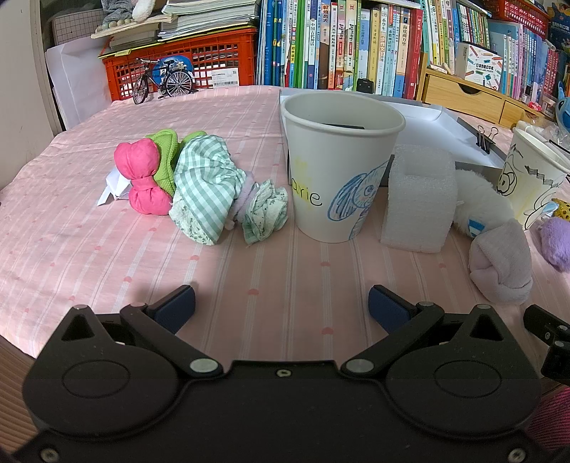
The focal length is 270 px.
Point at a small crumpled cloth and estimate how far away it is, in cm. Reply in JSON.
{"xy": [265, 210], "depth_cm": 17.8}
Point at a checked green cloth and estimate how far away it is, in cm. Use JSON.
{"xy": [206, 188], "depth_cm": 15.3}
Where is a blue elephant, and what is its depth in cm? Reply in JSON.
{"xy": [349, 197], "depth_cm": 15.4}
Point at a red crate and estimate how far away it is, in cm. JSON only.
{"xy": [205, 52], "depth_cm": 45.2}
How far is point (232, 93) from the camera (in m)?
0.478
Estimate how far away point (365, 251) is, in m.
0.178
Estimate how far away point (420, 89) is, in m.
0.486
